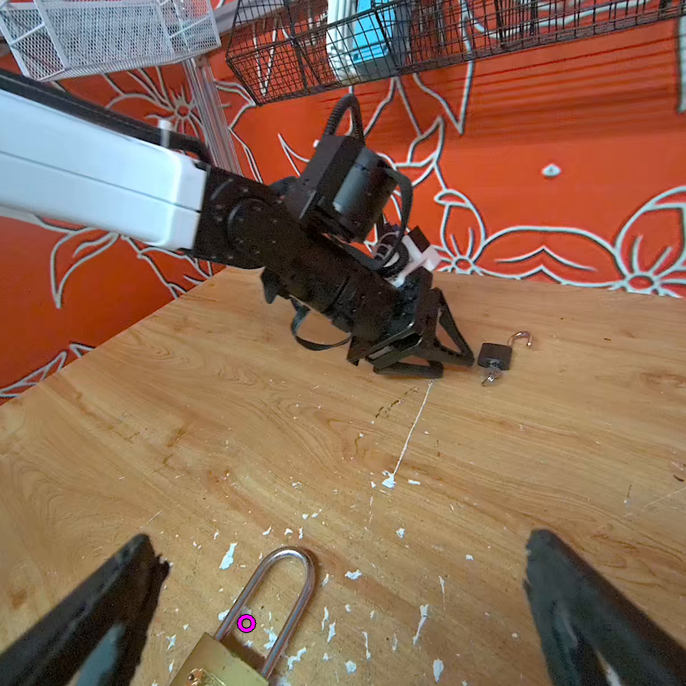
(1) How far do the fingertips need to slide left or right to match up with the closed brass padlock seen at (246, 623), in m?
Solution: Left by 0.064 metres.
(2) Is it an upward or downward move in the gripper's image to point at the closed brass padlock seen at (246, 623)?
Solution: Down.
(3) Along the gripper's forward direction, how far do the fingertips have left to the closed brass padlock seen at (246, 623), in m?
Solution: 0.090 metres.
